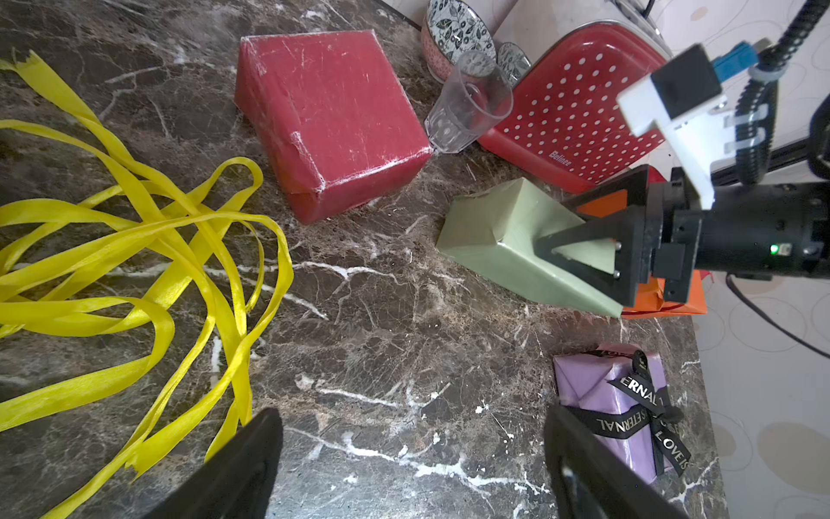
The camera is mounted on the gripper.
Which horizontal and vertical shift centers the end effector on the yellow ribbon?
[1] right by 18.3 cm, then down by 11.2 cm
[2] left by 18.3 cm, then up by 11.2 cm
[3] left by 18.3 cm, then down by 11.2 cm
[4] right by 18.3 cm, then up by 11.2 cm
3
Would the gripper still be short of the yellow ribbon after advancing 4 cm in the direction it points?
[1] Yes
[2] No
1
